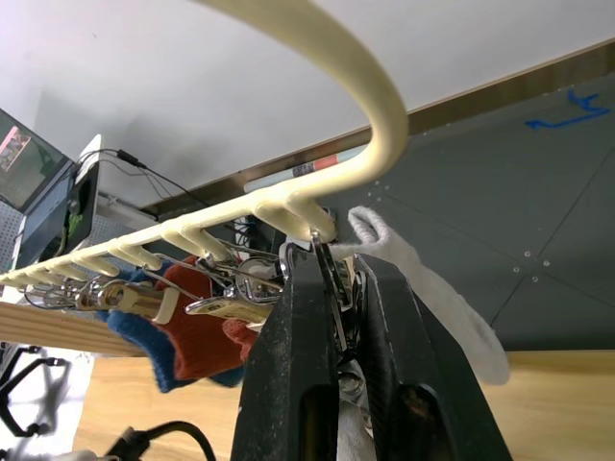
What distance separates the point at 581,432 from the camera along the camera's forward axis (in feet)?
0.71

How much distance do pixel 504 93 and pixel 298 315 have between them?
1.12 metres

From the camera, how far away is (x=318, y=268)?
0.273 ft

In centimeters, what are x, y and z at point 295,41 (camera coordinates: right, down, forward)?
(-0.2, -3.6, 7.1)

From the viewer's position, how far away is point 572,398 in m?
0.22

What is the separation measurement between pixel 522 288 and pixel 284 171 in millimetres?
924

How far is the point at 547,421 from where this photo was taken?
0.23 m

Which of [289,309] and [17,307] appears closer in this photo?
[289,309]

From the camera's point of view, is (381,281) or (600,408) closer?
(381,281)

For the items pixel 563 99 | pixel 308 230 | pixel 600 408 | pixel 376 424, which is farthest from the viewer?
pixel 563 99

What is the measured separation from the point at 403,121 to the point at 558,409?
0.25 metres

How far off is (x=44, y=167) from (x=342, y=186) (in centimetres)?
138.6

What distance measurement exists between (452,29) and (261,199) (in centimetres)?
96.3

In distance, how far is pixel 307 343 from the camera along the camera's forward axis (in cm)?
6.3

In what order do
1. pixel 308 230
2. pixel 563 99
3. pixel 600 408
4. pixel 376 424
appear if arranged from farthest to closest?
pixel 563 99 > pixel 600 408 > pixel 308 230 > pixel 376 424

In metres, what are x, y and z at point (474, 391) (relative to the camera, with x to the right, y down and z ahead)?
(0.028, 0.027, 0.061)

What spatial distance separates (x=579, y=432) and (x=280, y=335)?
248 mm

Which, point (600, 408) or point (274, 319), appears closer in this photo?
point (274, 319)

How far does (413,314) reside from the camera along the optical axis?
71 millimetres

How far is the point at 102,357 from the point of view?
617 mm

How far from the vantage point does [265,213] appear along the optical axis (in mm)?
93

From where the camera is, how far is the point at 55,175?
1196mm

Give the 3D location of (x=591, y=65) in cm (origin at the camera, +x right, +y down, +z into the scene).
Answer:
(68.3, -38.6, 87.9)
